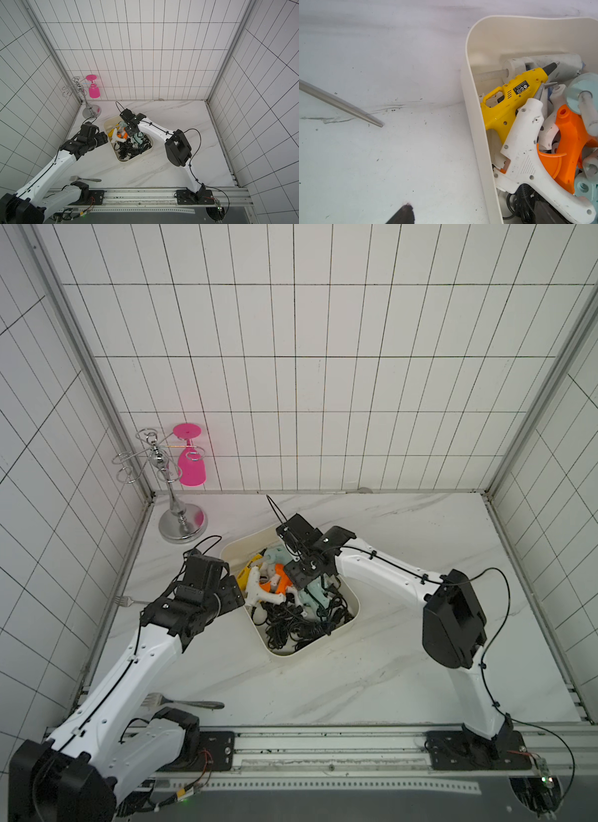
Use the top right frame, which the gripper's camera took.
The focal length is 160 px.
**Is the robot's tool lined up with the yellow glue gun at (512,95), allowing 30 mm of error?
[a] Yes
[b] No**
b

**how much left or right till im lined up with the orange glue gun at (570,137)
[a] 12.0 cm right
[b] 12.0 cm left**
a

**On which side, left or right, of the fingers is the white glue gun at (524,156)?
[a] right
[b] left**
a

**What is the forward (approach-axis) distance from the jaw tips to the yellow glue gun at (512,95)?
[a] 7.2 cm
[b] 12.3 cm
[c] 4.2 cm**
b

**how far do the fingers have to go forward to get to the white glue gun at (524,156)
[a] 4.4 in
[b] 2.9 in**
b

